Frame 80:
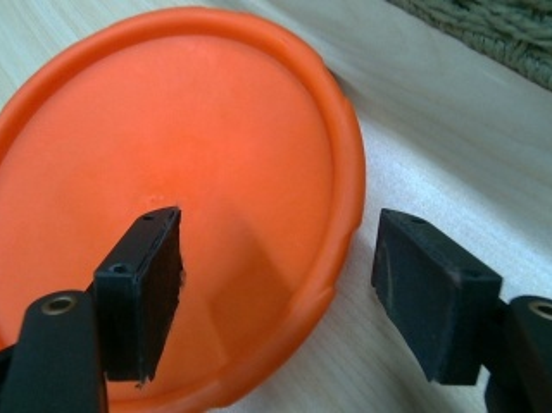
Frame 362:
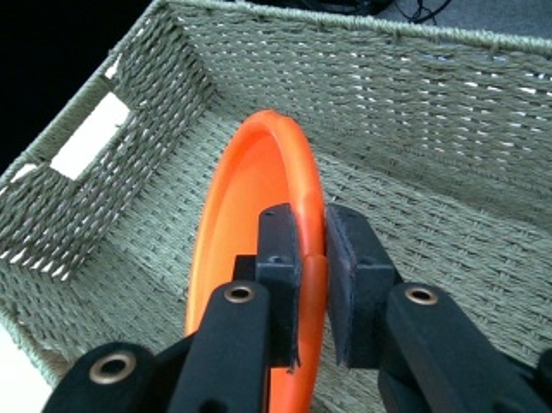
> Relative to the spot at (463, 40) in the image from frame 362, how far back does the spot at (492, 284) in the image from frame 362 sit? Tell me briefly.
By about 4.7 centimetres.
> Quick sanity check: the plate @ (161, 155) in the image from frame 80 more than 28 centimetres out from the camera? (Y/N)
N
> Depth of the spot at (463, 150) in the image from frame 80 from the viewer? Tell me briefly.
12.2 centimetres from the camera.
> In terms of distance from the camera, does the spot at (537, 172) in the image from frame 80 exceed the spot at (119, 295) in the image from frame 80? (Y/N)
Y
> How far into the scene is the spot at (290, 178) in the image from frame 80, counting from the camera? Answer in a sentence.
It's about 12.0 centimetres away.
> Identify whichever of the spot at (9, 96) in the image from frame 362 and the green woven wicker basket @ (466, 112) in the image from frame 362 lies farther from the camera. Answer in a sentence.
The farther one is the spot at (9, 96) in the image from frame 362.
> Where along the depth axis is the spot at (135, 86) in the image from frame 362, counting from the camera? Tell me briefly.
Maybe 32.8 centimetres.
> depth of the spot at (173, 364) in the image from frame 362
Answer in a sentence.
It's 6.3 centimetres away.
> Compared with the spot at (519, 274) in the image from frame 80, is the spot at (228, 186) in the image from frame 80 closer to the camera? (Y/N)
N
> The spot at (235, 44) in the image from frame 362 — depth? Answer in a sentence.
The depth is 31.1 centimetres.
